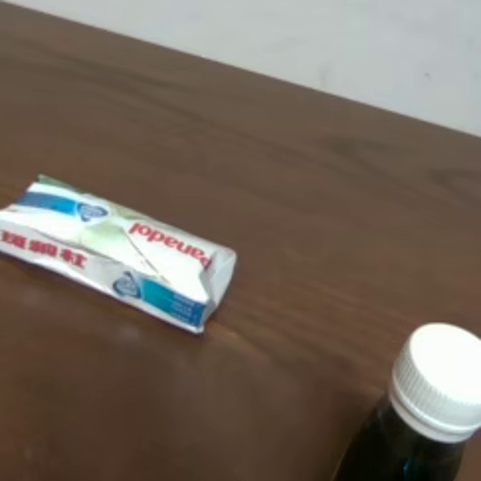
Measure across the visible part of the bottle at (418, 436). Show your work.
Physical span ≈ 2.8 cm
Endpoints: (374, 412), (461, 459)
Apparent span = √((461 − 374)² + (459 − 412)²) = 99 px
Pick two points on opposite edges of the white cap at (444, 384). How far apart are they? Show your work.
Physical span ≈ 3.3 cm
Endpoints: (421, 431), (470, 334)
Apparent span = √((470 − 421)² + (431 − 334)²) = 109 px
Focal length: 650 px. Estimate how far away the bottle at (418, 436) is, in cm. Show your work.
Depth = focal length × physical span / apparent span = 650 × 2.8 / 99 = 18.4 cm
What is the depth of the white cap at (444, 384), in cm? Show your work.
Depth = focal length × physical span / apparent span = 650 × 3.3 / 109 = 19.7 cm
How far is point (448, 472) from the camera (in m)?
0.195
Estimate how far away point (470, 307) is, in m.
0.386
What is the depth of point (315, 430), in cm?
29.3
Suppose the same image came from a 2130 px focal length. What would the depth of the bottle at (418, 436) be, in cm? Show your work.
Depth = focal length × physical span / apparent span = 2130 × 2.8 / 99 = 60.2 cm
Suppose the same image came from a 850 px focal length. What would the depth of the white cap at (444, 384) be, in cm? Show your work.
Depth = focal length × physical span / apparent span = 850 × 3.3 / 109 = 25.7 cm
